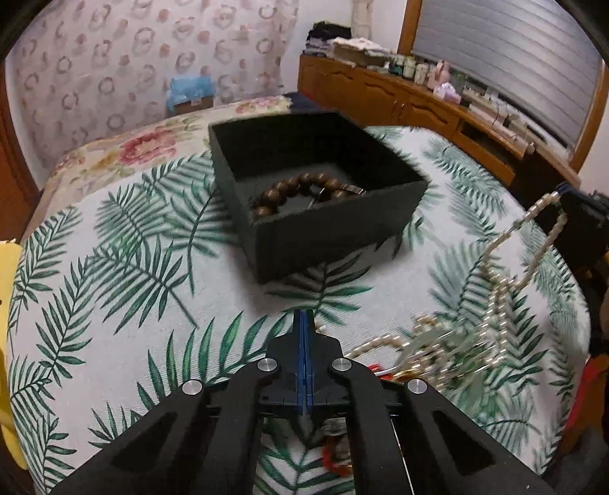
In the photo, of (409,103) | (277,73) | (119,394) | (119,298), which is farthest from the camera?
(277,73)

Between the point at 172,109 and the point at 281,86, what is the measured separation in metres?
0.974

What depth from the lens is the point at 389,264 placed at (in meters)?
0.171

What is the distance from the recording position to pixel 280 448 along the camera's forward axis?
0.294 ft

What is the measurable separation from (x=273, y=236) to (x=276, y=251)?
0.013 meters

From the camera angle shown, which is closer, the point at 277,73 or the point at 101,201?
the point at 101,201

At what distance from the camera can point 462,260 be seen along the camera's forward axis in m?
0.182

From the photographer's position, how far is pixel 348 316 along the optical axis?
5.59 inches

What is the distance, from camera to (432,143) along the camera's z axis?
13.50 inches

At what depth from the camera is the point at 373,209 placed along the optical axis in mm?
140

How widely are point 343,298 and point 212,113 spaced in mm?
1229

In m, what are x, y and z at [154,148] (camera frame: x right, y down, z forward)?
(-0.611, -0.412, 0.789)

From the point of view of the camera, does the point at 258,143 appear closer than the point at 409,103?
Yes

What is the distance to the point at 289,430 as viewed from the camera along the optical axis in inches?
3.80

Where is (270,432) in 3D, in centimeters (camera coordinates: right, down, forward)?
(-1.7, 9.3, 9.5)

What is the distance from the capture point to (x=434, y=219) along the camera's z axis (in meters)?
0.213

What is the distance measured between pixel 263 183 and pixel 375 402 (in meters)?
0.193

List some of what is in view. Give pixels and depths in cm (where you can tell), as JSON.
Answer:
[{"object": "strand", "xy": [502, 310]}, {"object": "yellow cloth", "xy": [3, 323]}, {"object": "brown wooden bead bracelet", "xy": [304, 192]}, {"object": "open black box", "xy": [335, 222], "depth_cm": 13.2}]
